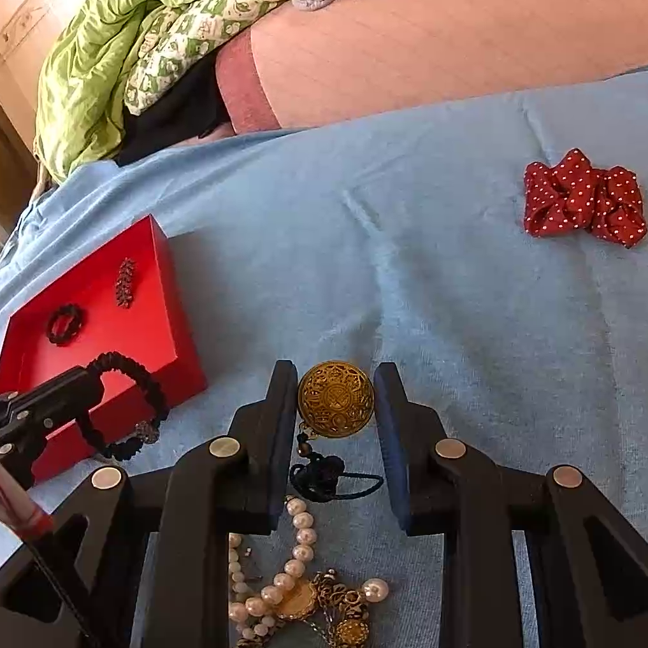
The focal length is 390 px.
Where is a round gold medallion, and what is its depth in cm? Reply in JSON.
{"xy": [336, 394], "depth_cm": 11.0}
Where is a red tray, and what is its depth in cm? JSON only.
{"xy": [152, 331], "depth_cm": 30.5}
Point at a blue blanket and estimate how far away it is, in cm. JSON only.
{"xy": [371, 241], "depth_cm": 29.5}
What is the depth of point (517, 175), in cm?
29.1
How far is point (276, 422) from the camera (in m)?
0.086
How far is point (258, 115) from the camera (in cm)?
55.1
